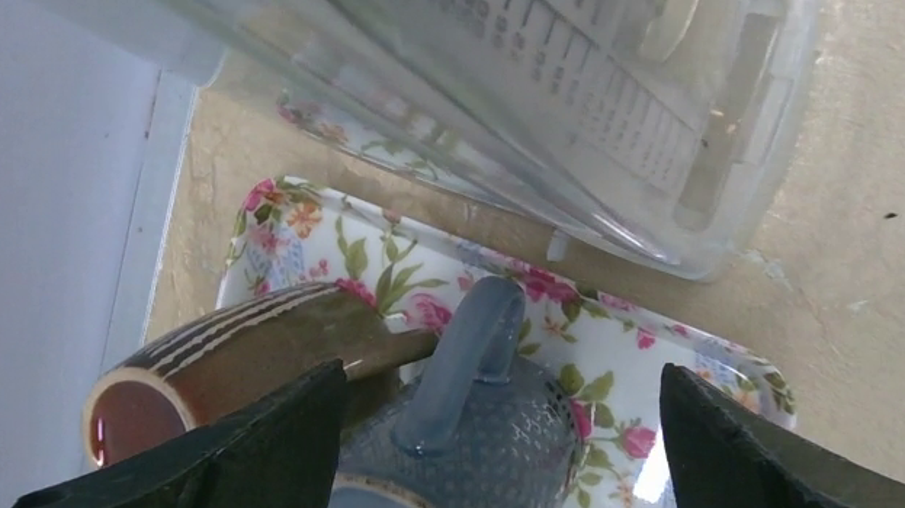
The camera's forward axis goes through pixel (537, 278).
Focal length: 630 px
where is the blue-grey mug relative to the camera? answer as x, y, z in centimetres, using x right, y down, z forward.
(-2.1, 4.7, 16.0)
